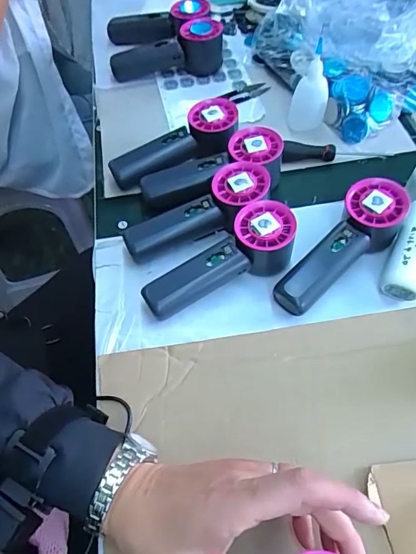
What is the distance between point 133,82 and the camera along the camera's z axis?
2.055ft

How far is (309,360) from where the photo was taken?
373 millimetres

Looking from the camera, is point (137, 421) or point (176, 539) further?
point (137, 421)

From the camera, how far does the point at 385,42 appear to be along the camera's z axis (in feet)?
1.689

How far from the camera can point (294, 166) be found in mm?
518

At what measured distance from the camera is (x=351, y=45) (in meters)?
0.548

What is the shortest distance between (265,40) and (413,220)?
37.2 centimetres

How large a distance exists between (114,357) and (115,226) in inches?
6.52

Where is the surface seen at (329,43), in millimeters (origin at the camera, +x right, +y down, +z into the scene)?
(157, -300, 569)

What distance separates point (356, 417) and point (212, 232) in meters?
0.224

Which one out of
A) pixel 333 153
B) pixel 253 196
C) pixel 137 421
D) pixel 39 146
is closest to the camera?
pixel 137 421

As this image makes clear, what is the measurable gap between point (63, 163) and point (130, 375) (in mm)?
584

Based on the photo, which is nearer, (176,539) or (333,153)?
(176,539)

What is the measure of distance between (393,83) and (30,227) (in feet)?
3.864

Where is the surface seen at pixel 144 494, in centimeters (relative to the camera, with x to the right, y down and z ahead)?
(-4.1, 13.9, 26.3)

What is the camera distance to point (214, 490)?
0.811 feet

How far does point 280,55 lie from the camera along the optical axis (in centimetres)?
60.1

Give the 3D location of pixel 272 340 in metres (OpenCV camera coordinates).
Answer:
(0.058, 0.058, 0.382)

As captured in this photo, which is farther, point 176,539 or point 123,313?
point 123,313

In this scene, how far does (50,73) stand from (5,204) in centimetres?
32.7

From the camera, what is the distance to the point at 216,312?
405 mm

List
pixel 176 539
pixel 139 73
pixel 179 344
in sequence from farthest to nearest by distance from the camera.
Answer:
pixel 139 73 → pixel 179 344 → pixel 176 539

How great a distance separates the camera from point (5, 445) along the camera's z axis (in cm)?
28.5
